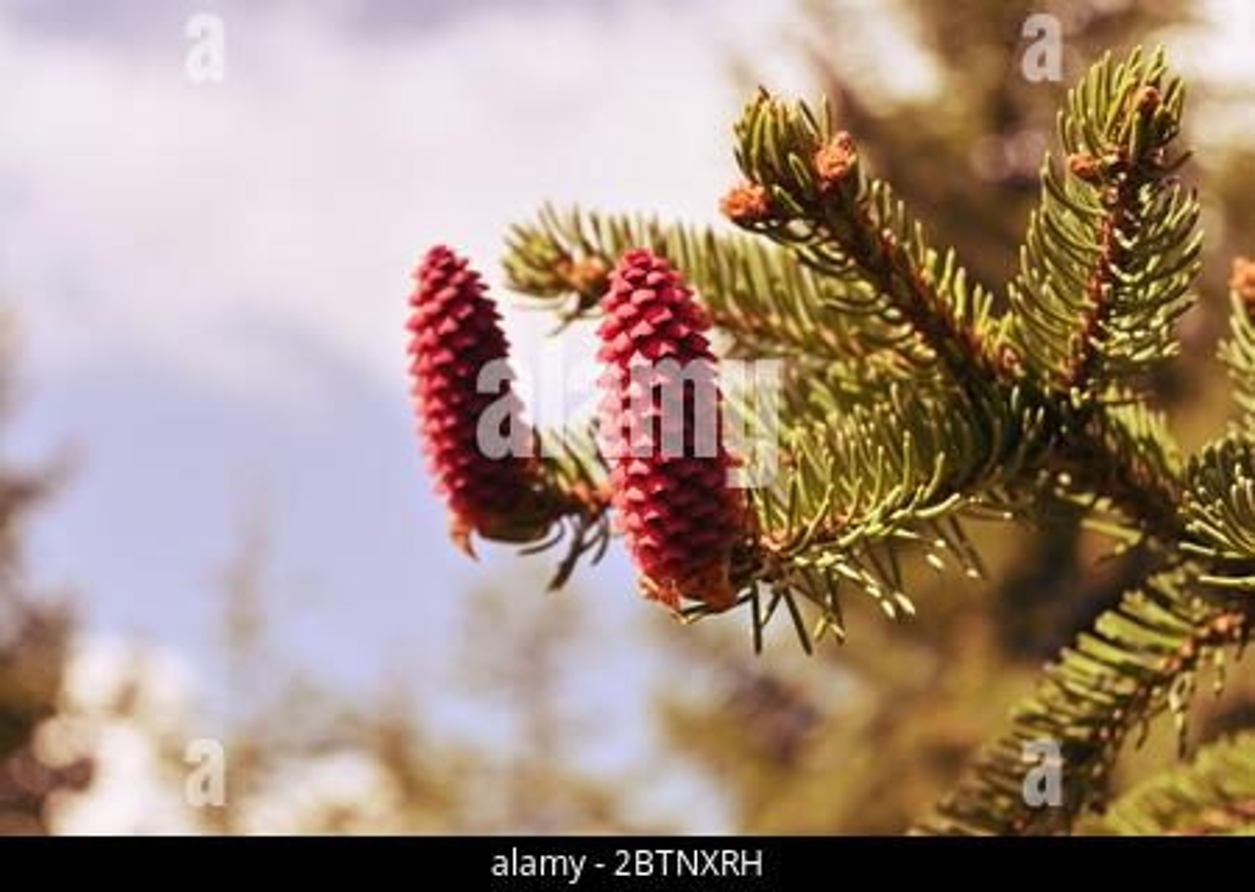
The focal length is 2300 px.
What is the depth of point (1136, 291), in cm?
32.5
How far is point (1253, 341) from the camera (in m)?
0.361
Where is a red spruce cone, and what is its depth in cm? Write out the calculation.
Position in the image: (642, 452)
Edge pixels: (637, 252), (693, 597)
Apparent size = sqrt((693 - 637)^2 + (597 - 252)^2) = 350 px
Actual size: about 4.8 cm
Distance from the camera = focal length * actual size / apparent size = 2300 * 4.8 / 350 = 31.5 cm
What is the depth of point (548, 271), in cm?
39.6
